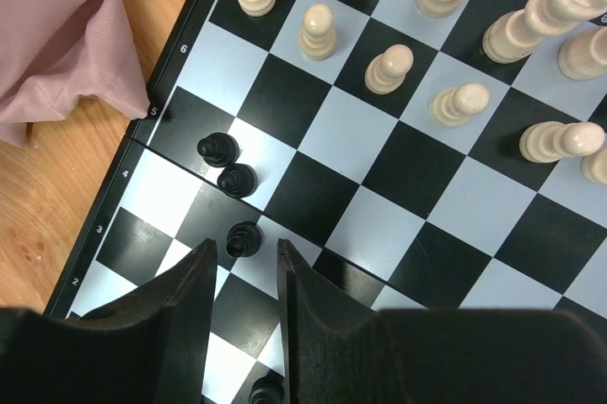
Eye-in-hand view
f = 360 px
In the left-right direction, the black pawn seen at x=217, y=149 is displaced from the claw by 12 mm to the left.
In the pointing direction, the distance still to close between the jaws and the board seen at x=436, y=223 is 11 mm.
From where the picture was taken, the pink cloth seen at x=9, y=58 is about 153 mm away.
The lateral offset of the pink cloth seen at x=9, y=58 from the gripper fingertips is 101 mm to the left.
